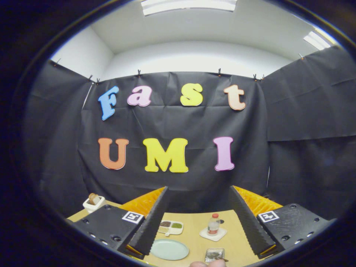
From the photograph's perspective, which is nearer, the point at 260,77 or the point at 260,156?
the point at 260,156

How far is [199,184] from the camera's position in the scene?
0.827 metres

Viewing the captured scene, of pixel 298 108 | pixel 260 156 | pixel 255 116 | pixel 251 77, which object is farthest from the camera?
pixel 251 77

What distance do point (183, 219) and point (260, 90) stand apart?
1.483 metres

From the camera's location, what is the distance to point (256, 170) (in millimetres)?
774

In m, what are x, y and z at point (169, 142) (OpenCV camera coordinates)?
(-0.068, 0.079, 0.921)

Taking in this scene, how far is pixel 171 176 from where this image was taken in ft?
2.809

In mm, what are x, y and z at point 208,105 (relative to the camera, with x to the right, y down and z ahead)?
(253, -279, 983)

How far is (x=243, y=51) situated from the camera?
1.165 meters

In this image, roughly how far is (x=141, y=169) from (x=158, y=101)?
65.9cm

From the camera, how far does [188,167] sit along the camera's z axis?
0.870 meters

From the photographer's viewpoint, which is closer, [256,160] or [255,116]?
[256,160]

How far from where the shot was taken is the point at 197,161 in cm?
87.8

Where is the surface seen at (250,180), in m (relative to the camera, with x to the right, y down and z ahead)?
(0.573, 0.450, 0.767)

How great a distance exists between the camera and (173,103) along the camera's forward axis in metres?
0.994

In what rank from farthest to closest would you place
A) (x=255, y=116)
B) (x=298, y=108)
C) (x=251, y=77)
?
1. (x=251, y=77)
2. (x=255, y=116)
3. (x=298, y=108)

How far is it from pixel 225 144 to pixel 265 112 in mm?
537

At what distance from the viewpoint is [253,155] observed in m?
0.813

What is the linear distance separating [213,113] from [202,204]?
0.871 metres

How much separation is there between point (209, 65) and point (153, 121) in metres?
0.929

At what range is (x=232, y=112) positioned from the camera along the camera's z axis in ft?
3.136

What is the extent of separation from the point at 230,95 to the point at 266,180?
0.950 m

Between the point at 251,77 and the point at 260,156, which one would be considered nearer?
the point at 260,156
